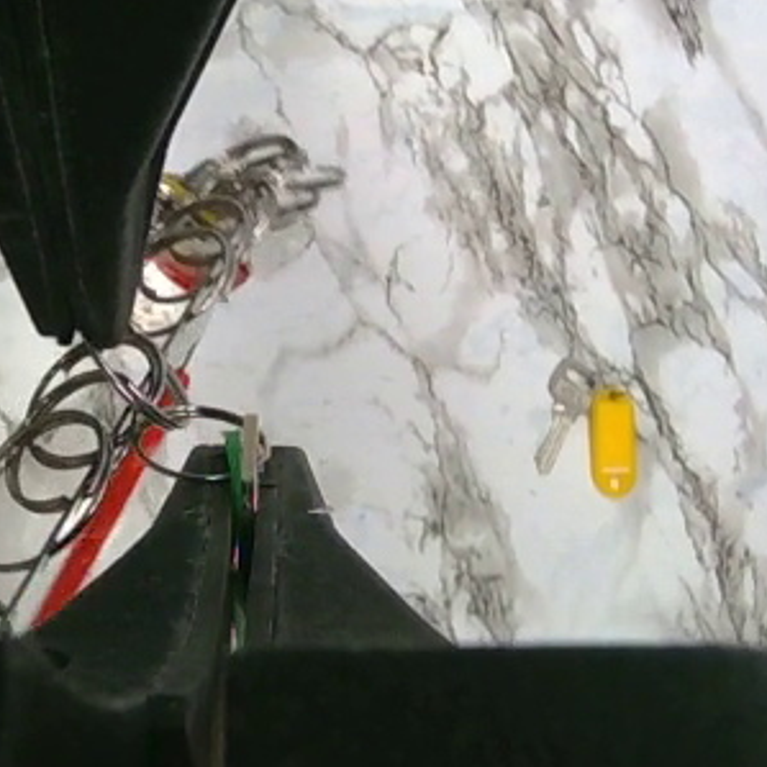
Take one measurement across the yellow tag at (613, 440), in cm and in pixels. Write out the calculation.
Real span ≈ 4.7 cm
Edge pixels: (613, 391), (613, 496)
Span in pixels = 496 - 391 = 105 px
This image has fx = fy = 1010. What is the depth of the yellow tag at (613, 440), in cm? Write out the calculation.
Distance from the camera = focal length × real span / span in pixels = 1010 × 4.7 / 105 = 45.2 cm
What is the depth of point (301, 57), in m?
0.447
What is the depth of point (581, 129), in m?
0.480
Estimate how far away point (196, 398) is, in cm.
41.0
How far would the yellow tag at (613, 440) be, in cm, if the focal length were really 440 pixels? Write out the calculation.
Distance from the camera = focal length × real span / span in pixels = 440 × 4.7 / 105 = 19.7 cm
